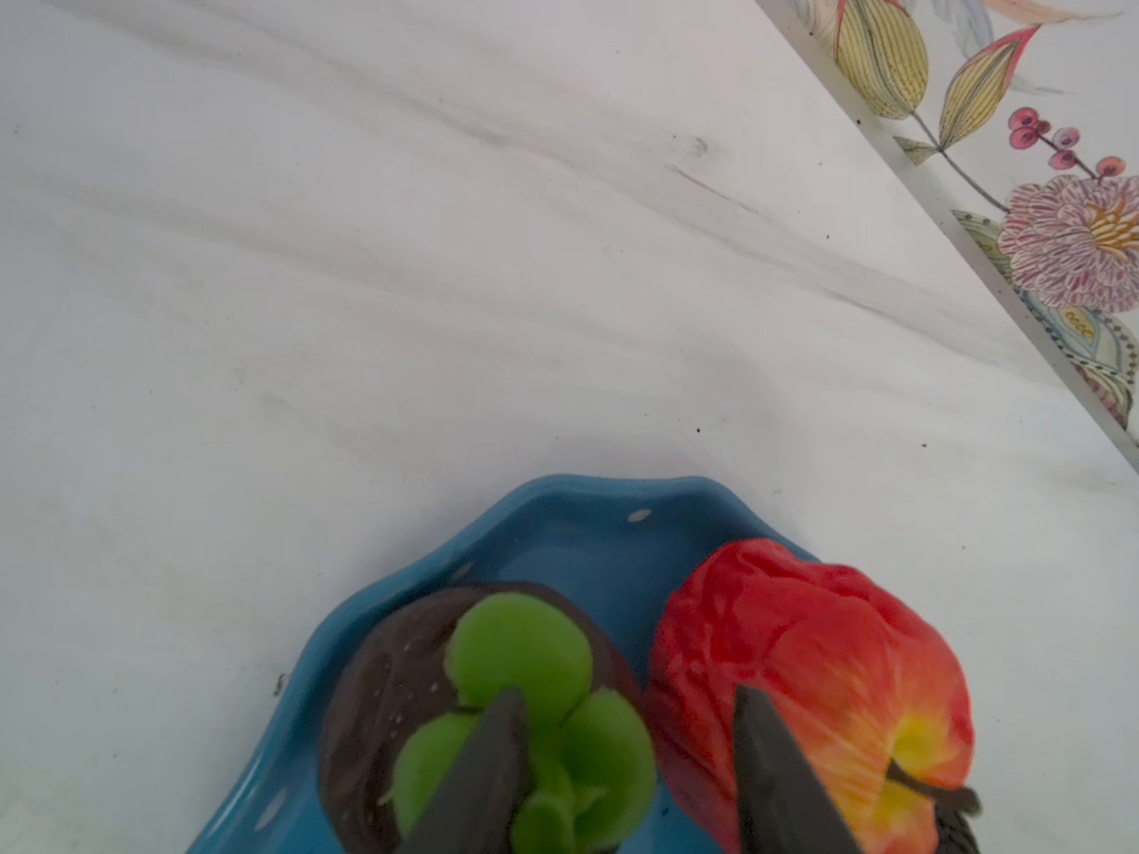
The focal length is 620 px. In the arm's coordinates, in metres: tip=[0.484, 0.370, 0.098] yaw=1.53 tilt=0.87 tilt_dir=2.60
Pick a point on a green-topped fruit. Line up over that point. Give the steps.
Green-topped fruit: pixel (529, 648)
Where the gripper would land: (621, 732)
Offset right in the image ≈ -0.014 m
Offset up in the image ≈ 0.011 m
Image right, in the arm's axes = (cos(yaw), sin(yaw)) = (cos(1.53), sin(1.53)) = (0.041, 0.999)
Image up, in the arm's axes = (-sin(yaw), cos(yaw)) = (-0.999, 0.041)
Move = offset right · image right + offset up · image up = -0.014 · (0.041, 0.999) + 0.011 · (-0.999, 0.041) = (-0.012, -0.014) m
New position = tip + move = (0.484, 0.370) + (-0.012, -0.014) = (0.472, 0.356) m
Length of the move = √((-0.012)² + (-0.014)²) = 0.018 m
Lined up before the move (within 0.02 m)? 0.018 < 0.02, so yes
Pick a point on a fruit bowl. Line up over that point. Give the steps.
Fruit bowl: pixel (575, 513)
Where the gripper would land: (621, 732)
Offset right in the image ≈ 0.016 m (measured in the arm's xy plane; from this camera angle, the point appears left of the landing spot)
Offset up in the image ≈ 0.036 m
Image right, in the arm's axes = (cos(yaw), sin(yaw)) = (cos(1.53), sin(1.53)) = (0.041, 0.999)
Image up, in the arm's axes = (-sin(yaw), cos(yaw)) = (-0.999, 0.041)
Move = offset right · image right + offset up · image up = 0.016 · (0.041, 0.999) + 0.036 · (-0.999, 0.041) = (-0.035, 0.017) m
New position = tip + move = (0.484, 0.370) + (-0.035, 0.017) = (0.449, 0.387) m
Length of the move = √((-0.035)² + 0.017²) = 0.039 m
Lined up before the move (within 0.02 m)? 0.039 ≥ 0.02, so no
